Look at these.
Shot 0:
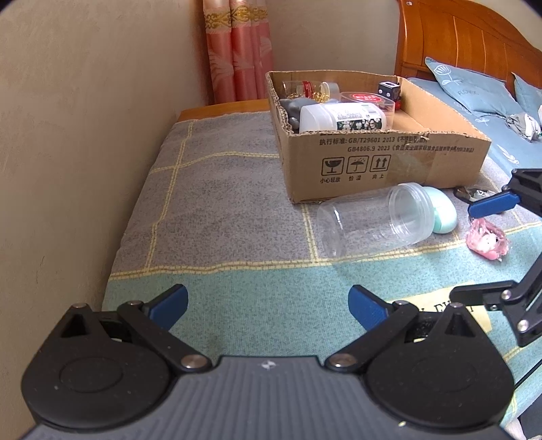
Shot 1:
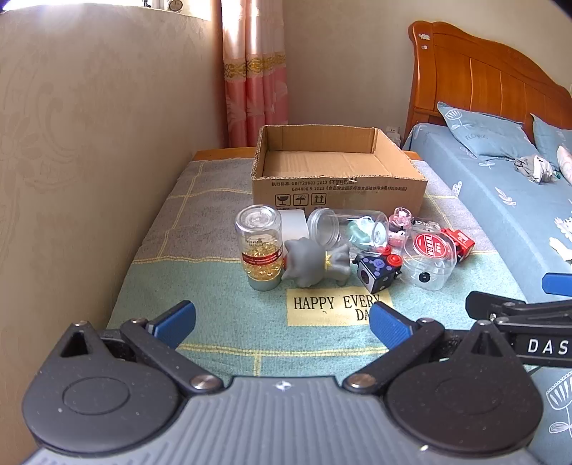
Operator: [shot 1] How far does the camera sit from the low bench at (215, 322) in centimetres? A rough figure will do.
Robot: I'd say 27 cm.
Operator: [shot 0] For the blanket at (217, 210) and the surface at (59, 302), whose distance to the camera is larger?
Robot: The blanket at (217, 210), by depth.
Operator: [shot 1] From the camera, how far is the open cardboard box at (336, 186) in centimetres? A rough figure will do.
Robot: 34 cm, roughly.
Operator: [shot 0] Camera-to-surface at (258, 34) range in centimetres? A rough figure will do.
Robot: Roughly 62 cm from the viewpoint.
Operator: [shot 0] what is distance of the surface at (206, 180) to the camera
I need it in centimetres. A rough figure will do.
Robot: Roughly 28 cm from the viewpoint.
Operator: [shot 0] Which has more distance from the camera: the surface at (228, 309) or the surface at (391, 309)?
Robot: The surface at (228, 309), by depth.
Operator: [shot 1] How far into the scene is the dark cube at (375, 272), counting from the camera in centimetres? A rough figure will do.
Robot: Looks like 28 cm.
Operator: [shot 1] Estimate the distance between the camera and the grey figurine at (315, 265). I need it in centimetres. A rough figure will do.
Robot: 28 cm.
